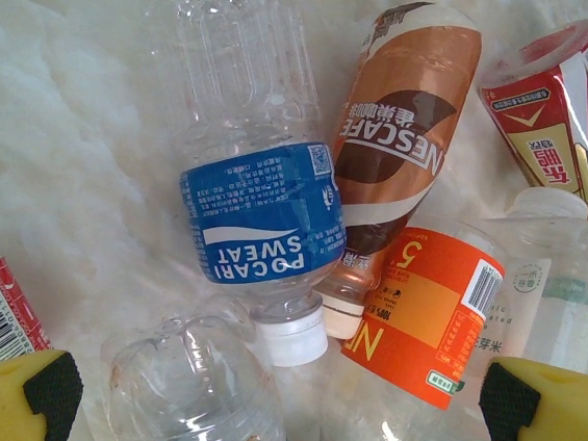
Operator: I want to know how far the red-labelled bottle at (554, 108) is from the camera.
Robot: 10.2 in
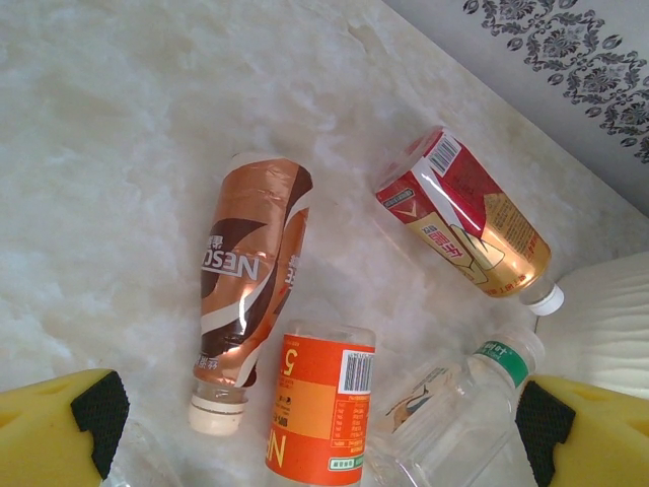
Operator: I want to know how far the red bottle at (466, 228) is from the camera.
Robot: 11.6 in
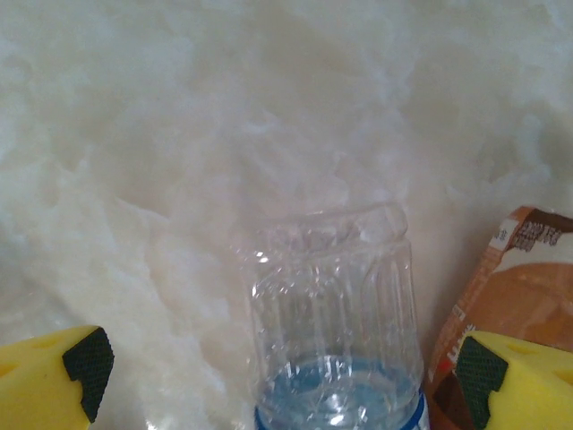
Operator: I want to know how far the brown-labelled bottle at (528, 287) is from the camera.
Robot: 5.0 in
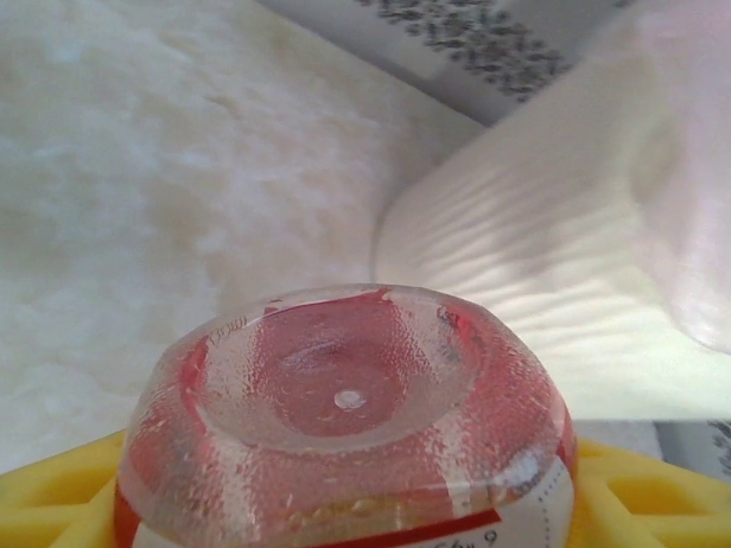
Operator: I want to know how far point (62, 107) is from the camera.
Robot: 10.2 in
